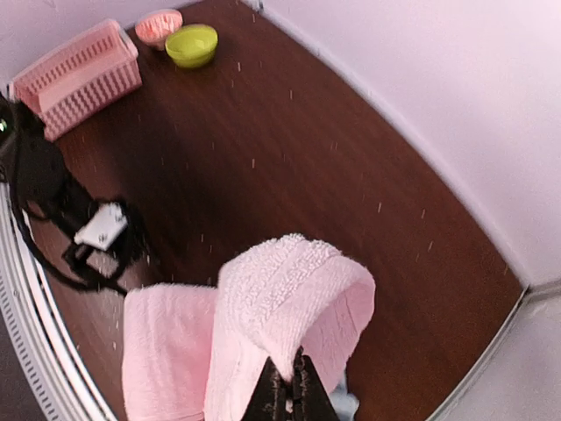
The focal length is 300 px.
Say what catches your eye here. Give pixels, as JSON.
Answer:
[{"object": "towel", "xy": [280, 307]}]

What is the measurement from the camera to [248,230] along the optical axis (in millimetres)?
433

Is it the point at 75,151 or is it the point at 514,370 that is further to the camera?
the point at 75,151

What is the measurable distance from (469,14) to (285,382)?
517 millimetres

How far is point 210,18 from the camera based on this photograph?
2.017ft

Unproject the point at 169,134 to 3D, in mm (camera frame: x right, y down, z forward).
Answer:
(-201, -129, 483)

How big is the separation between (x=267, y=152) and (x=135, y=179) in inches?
8.88

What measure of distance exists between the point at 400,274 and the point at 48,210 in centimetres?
47.5

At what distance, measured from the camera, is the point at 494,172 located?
1.496 feet

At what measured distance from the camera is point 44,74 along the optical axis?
50.3cm

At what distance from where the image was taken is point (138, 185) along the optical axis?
0.444 metres

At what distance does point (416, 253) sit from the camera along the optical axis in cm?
44.0

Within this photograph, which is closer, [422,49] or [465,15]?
[465,15]

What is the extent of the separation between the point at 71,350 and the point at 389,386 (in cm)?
48.2

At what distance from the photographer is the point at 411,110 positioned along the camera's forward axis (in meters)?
0.549

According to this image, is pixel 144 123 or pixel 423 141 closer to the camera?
pixel 144 123

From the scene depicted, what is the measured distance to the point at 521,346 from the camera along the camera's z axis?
362 millimetres

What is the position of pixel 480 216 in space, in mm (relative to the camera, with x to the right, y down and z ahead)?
(369, 14, 477)
